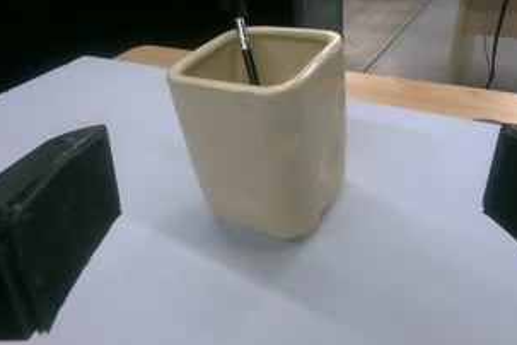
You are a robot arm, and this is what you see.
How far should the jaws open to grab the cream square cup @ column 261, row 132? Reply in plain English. The cream square cup @ column 261, row 132 has a width of 9.7cm.
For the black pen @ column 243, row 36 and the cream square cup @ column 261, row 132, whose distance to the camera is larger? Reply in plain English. As for the black pen @ column 243, row 36 and the cream square cup @ column 261, row 132, the farther away is the black pen.
